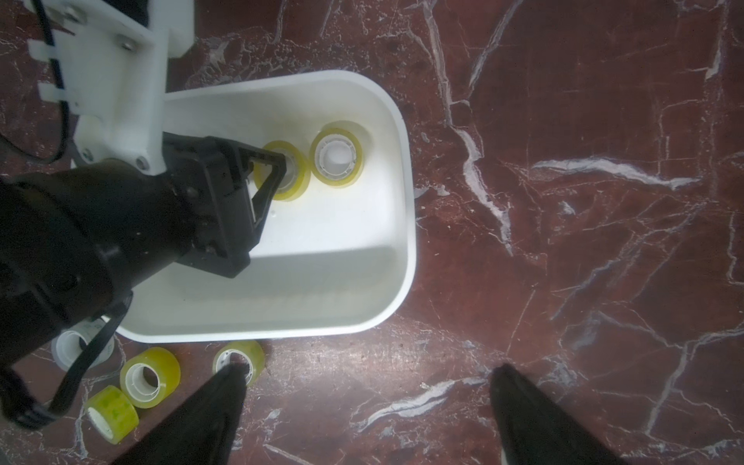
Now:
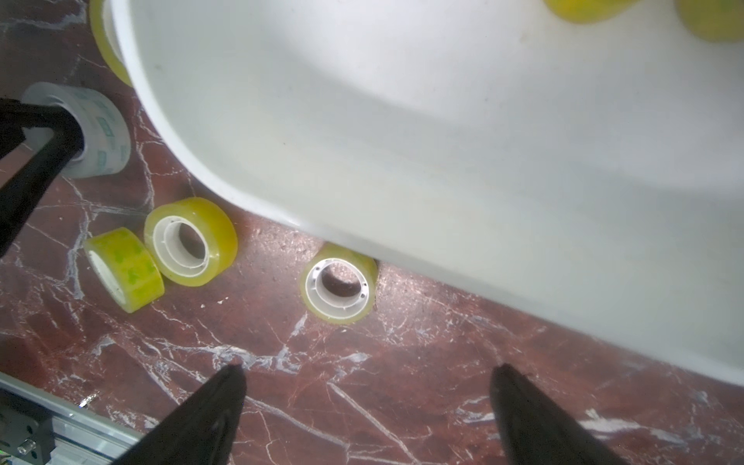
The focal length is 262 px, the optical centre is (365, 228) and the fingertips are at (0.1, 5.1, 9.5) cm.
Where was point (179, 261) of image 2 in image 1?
[144, 393]
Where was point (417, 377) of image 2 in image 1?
[315, 410]
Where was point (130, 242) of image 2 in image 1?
[112, 392]
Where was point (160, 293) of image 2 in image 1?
[136, 422]
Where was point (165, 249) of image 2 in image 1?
[134, 388]
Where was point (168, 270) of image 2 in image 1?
[138, 401]
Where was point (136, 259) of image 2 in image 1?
[117, 402]
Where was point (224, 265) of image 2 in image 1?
[174, 384]
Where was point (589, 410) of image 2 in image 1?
[421, 384]
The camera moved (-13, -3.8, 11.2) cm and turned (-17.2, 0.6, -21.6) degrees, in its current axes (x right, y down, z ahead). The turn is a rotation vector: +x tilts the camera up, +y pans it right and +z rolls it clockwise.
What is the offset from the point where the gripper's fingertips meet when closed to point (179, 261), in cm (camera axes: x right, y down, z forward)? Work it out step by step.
Match in image 1: (144, 393)
Lens distortion: small
With the camera's turn undone = (144, 393) rotated by (17.2, -0.6, 21.6) degrees = (130, 219)
Parallax in x = 130 - 179 = -49 px
Pixels from centre = 130 - 365 = -235 px
Depth = (focal length * move right - pixels from centre * move ahead) / parallax = (262 * (-13) - (-235) * 11.2) / (-49) = (-3406 - (-2632)) / (-49) = -774 / (-49) = 15.8 cm
Right of the camera = (x - centre x) * depth / focal length = (179 - 365) * 15.8 / 262 = -11.2 cm
Down from the camera = (y - centre y) * depth / focal length = (261 - 228) * 15.8 / 262 = 2.0 cm
Offset = (right, down, depth) - fingertips = (-11.2, 2.0, 15.8) - (0.1, 5.1, 9.5) = (-11.3, -3.1, 6.3) cm
Between the fingers? no
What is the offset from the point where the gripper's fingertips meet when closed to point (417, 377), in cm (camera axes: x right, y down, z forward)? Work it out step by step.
Match in image 1: (315, 410)
Lens distortion: small
With the camera's turn undone = (315, 410) rotated by (17.2, -0.6, 21.6) degrees = (277, 287)
Parallax in x = 277 - 417 = -140 px
Pixels from centre = 277 - 365 = -88 px
Depth = (focal length * move right - pixels from centre * move ahead) / parallax = (262 * (-13) - (-88) * 11.2) / (-140) = (-3406 - (-985.6)) / (-140) = -2420.4 / (-140) = 17.3 cm
Right of the camera: about 3.5 cm
Down from the camera: about 9.2 cm
Offset = (right, down, depth) - fingertips = (3.5, 9.2, 17.3) - (0.1, 5.1, 9.5) = (3.4, 4.1, 7.8) cm
Between the fingers? no
